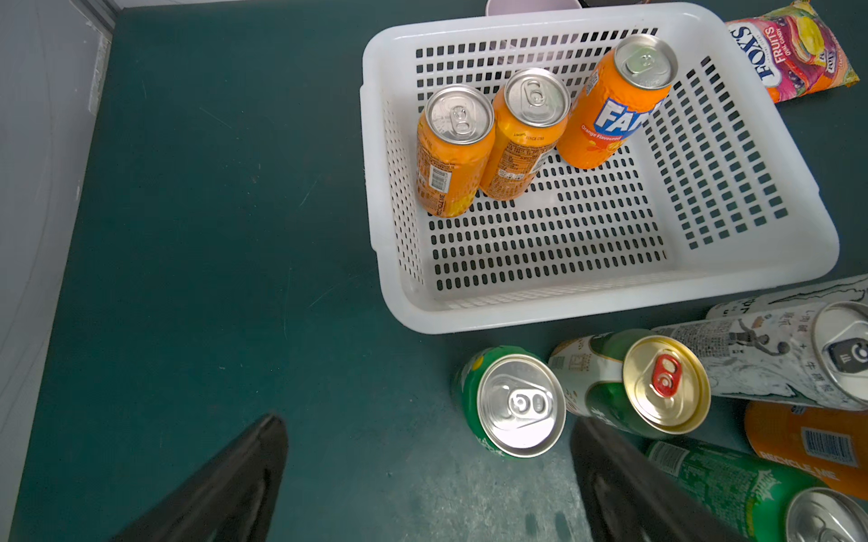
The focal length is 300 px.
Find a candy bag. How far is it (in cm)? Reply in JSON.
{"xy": [788, 42], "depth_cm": 37.2}
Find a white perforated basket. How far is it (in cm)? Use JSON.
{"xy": [697, 217], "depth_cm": 30.9}
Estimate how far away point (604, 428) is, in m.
0.09
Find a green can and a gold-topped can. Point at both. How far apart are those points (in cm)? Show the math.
Green can: at (507, 392), depth ≈ 18.7 cm
Gold-topped can: at (631, 377), depth ≈ 19.1 cm
Offset across the image ≈ 7.9 cm
Depth offset = 19.1 - 18.7 = 0.4 cm
Straight-line distance = sqrt(offset across the image^2 + depth offset^2) = sqrt(7.9^2 + 0.4^2) = 7.9 cm
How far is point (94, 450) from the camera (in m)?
0.27
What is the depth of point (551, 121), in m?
0.24
